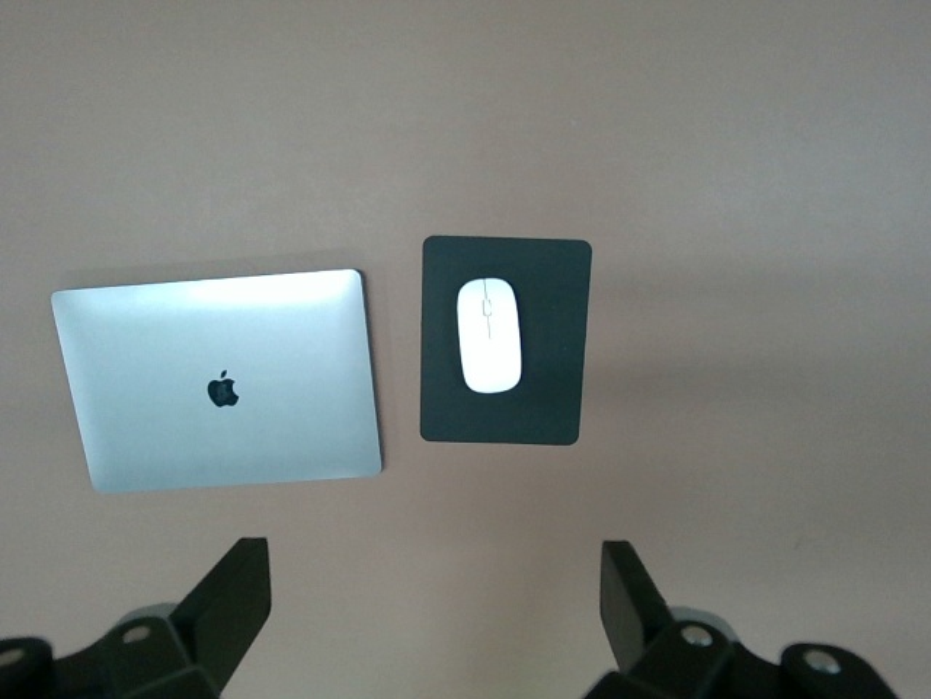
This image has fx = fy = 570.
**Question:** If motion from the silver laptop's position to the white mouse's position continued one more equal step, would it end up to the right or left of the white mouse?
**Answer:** Right.

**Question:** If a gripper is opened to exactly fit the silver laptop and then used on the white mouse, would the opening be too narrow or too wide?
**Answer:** Too wide.

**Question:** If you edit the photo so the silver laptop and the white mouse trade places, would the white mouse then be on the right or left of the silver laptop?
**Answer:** Left.

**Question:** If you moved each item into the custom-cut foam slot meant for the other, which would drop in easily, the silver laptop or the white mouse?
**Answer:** The white mouse.

